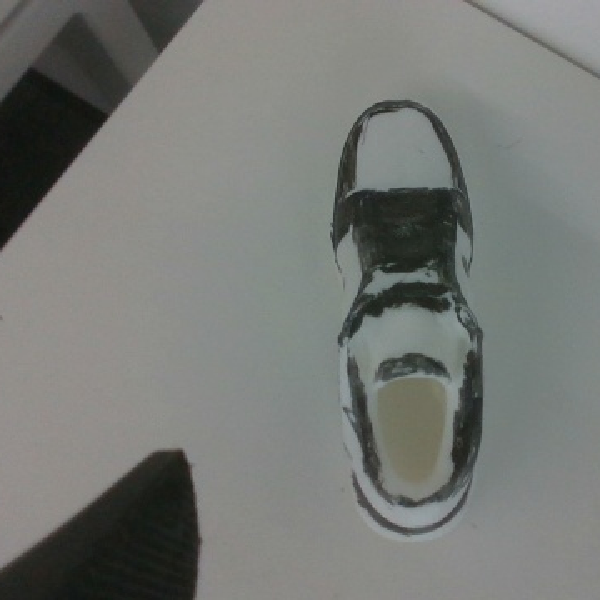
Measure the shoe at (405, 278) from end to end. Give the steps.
Real span ≈ 16.6 cm
Edge pixels: (396, 100), (419, 538)
Span in the image = √((419 - 396)² + (538 - 100)²) = 439 px
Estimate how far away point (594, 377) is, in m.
0.318
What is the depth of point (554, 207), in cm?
33.6
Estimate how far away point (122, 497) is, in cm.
9.8
